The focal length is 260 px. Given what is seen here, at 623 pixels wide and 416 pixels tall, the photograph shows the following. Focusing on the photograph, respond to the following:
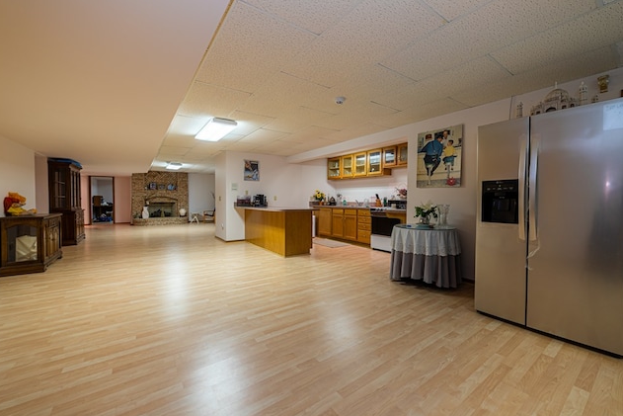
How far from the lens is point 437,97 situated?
10.7 feet

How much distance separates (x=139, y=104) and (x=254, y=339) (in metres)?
2.74

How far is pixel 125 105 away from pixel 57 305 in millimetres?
2269

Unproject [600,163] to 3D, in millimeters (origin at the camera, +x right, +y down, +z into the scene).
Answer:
(2174, -334, 1971)

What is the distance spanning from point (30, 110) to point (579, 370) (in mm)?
5637

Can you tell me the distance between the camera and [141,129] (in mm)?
3911

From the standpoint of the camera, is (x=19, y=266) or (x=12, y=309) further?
(x=19, y=266)

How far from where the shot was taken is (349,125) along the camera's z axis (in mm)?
4569

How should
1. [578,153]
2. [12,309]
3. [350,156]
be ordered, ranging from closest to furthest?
[578,153] < [12,309] < [350,156]

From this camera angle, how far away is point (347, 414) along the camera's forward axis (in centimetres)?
139

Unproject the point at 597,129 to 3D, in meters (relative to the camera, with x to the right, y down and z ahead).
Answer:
(2.16, -0.59, 1.98)

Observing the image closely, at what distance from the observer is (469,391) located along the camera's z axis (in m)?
1.57

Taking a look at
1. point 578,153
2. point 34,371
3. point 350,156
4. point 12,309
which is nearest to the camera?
point 34,371

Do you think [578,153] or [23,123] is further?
[23,123]

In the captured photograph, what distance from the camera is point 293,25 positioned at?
190cm

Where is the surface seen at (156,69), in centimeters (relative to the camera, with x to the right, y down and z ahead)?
(-128, -114, 216)

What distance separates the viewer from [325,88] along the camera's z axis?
3002 mm

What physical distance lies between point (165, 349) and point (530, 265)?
10.1 ft

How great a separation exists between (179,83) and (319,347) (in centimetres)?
261

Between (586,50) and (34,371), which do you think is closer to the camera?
(34,371)

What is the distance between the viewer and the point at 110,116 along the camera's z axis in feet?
10.7

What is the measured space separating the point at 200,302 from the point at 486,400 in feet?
8.55

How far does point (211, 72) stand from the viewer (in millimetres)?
2593
